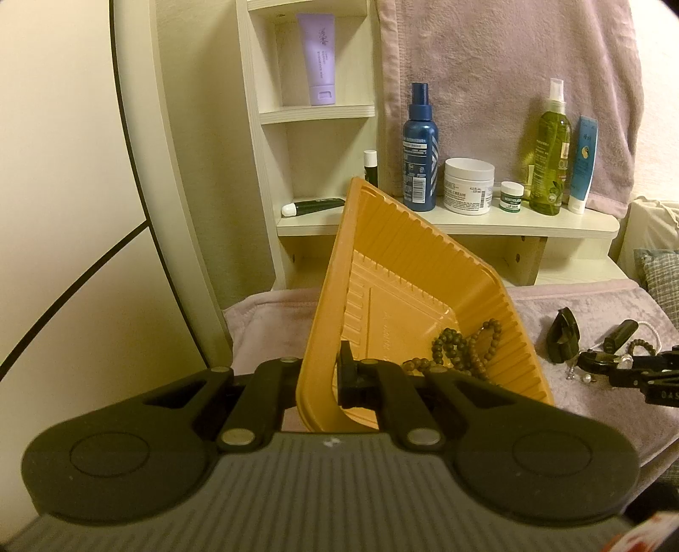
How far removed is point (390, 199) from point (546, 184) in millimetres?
218

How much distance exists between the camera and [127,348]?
0.367 metres

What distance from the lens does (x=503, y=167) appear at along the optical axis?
1.189ft

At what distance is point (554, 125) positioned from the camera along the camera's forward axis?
0.945 feet

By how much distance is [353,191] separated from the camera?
271 millimetres

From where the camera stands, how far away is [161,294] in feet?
1.508

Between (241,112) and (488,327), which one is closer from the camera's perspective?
(488,327)

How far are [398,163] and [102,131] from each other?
1.278 ft

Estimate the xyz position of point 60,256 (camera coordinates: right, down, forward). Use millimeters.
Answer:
(-304, -14, 257)

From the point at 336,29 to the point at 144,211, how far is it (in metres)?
0.370

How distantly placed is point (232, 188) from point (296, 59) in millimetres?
212

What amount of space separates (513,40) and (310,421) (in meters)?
0.444

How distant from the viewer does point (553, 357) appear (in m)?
0.263

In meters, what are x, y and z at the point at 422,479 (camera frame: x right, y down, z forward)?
(0.017, 0.038, 0.046)

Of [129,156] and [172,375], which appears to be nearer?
[129,156]

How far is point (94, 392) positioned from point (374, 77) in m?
0.530

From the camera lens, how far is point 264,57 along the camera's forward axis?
28.6cm

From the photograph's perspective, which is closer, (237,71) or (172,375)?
(237,71)

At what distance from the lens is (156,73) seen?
31.4cm

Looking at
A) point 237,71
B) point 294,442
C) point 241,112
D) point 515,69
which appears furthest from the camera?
point 241,112

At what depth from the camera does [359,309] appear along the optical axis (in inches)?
10.26

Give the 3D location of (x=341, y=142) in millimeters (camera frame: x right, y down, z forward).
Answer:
(14, -166, 390)

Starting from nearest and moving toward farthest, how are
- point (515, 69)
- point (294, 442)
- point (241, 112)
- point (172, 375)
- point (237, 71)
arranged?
point (294, 442), point (515, 69), point (237, 71), point (241, 112), point (172, 375)
